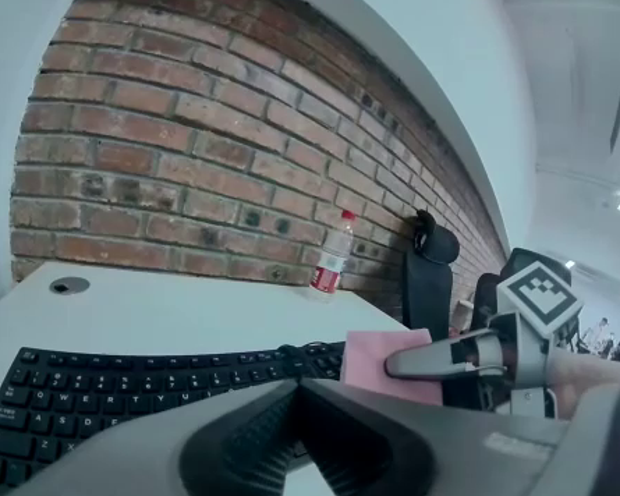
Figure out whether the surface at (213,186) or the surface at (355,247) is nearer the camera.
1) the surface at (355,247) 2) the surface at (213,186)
2
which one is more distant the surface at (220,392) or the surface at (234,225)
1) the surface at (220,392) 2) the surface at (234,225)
2
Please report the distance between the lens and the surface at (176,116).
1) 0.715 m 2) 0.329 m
2
